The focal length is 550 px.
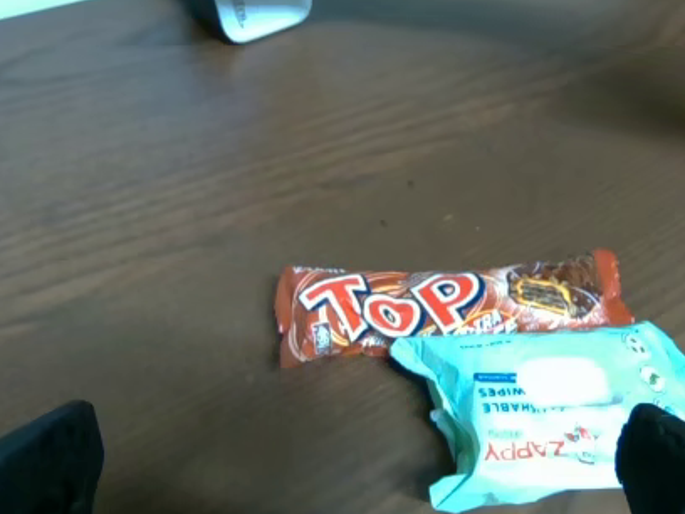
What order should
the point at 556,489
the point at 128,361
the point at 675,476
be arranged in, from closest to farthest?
the point at 675,476
the point at 556,489
the point at 128,361

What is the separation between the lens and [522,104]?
15.46 inches

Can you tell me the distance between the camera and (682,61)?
0.436 m

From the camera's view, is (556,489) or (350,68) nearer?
(556,489)

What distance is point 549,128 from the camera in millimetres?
375

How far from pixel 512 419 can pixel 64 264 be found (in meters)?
0.238

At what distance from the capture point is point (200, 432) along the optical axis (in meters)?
0.236

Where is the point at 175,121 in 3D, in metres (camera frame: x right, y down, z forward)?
(-0.115, -0.093, 0.375)

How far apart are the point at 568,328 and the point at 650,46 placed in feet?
1.097

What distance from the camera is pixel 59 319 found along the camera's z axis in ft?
0.890

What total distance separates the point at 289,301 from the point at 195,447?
7.7 centimetres

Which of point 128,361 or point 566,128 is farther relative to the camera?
point 566,128

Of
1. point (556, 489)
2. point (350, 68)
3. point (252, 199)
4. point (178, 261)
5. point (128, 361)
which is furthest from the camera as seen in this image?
point (350, 68)

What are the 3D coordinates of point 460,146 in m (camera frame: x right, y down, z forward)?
(0.079, -0.073, 0.360)

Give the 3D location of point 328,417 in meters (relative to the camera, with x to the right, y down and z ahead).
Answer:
(-0.006, 0.070, 0.240)

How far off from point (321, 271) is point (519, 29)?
0.328m

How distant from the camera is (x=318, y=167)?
34.6cm

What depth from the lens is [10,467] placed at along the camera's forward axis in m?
0.079

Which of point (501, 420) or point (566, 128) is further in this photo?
point (566, 128)

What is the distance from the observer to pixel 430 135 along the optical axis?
36.8cm

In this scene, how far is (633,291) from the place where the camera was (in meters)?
0.284

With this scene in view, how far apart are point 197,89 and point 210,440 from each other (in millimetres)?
267

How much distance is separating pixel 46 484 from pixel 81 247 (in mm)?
238
